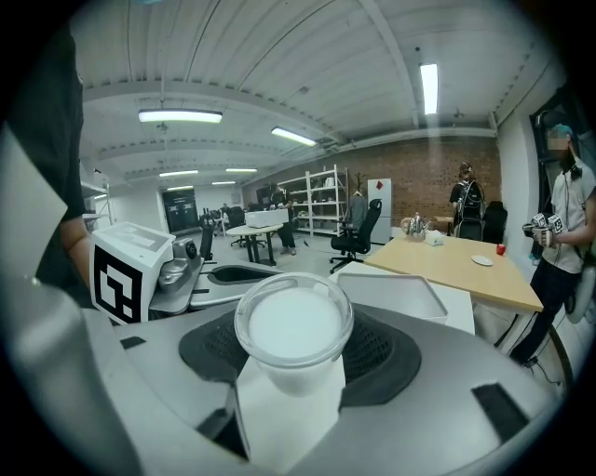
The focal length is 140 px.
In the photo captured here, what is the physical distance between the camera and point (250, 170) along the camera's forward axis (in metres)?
5.035

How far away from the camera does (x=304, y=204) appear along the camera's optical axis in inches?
174.47

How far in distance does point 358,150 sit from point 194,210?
719.4cm

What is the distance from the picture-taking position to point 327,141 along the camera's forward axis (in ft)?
11.404

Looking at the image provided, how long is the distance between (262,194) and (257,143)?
1720 mm

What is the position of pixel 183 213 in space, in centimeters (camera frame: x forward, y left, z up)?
(559.4, 540.7, 102.0)

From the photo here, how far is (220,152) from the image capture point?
364.4cm

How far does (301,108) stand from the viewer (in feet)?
6.805

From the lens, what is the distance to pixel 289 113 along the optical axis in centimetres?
208.1

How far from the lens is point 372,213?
1.956 metres

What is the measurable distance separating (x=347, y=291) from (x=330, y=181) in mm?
3629

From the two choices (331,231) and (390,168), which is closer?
(390,168)

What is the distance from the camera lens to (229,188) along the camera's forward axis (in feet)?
20.804

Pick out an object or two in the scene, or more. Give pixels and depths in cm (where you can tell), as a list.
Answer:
- cup [293,326]
- tray [391,297]: 43.3 cm

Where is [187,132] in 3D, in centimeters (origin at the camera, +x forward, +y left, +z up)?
(211.6, 232.1, 215.9)

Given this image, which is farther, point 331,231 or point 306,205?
point 306,205

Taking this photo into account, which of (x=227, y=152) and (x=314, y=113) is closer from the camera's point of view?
(x=314, y=113)

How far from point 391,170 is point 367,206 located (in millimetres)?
1139
